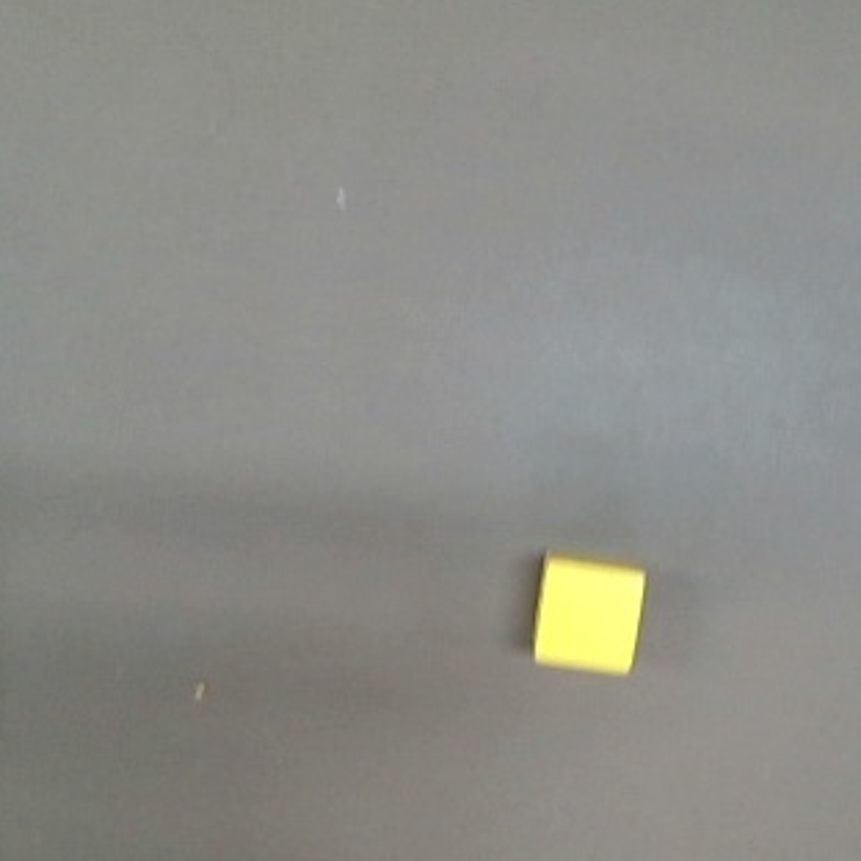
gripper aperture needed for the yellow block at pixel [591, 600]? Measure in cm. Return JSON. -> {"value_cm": 4.9}
